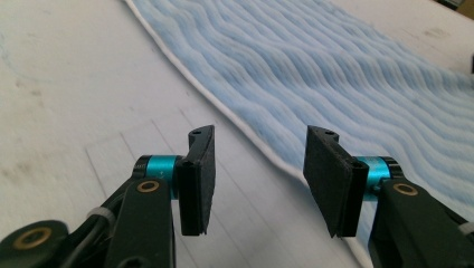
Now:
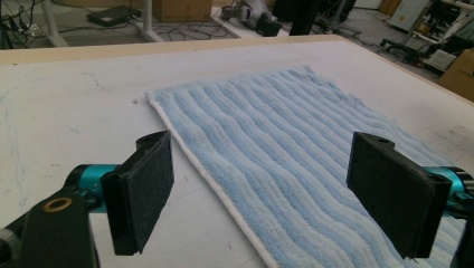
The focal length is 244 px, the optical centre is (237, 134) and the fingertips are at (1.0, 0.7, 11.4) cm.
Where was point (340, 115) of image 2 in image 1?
[313, 17]
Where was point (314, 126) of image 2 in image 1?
[284, 24]
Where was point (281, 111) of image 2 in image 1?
[251, 9]
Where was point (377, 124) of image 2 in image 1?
[351, 27]
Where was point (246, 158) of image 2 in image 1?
[211, 46]
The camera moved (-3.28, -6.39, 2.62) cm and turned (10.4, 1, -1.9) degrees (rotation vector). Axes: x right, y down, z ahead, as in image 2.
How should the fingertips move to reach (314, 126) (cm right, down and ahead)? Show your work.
Match in image 1: (284, 24)
Lens distortion: small
With the camera's turn undone = (284, 24) rotated by (-10.4, -1, 1.9) degrees = (280, 75)
Shift in y = 75 - 126 = -51 px
Pixels from centre = 75 - 134 = -59 px
Depth = (focal length * move down - pixels from centre * move ahead) / shift = (244 * (-6.39) - (-59) * 2.62) / (-51) = (-1559.16 - (-154.58)) / (-51) = -1404.58 / (-51) = 27.5 cm
Right of the camera ≈ 8.8 cm
Down from the camera ≈ -0.8 cm
Offset = (right, down, depth) - fingertips = (8.8, -0.8, 27.5) - (1.0, 0.7, 11.4) = (7.8, -1.5, 16.1) cm
Between the fingers? no
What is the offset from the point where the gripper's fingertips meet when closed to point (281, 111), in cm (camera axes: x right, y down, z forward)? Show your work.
Match in image 1: (251, 9)
Lens distortion: small
With the camera's turn undone = (251, 9) rotated by (-10.4, -1, 1.9) degrees = (249, 61)
Shift in y = 61 - 111 = -50 px
Pixels from centre = 61 - 134 = -73 px
Depth = (focal length * move down - pixels from centre * move ahead) / shift = (244 * (-6.39) - (-73) * 2.62) / (-50) = (-1559.16 - (-191.26)) / (-50) = -1367.9 / (-50) = 27.4 cm
Right of the camera = (x - centre x) * depth / focal length = (281 - 237) * 27.4 / 244 = 4.9 cm
Down from the camera = (y - centre y) * depth / focal length = (111 - 134) * 27.4 / 244 = -2.6 cm
Offset = (right, down, depth) - fingertips = (4.9, -2.6, 27.4) - (1.0, 0.7, 11.4) = (3.9, -3.3, 16.0) cm
Between the fingers? no
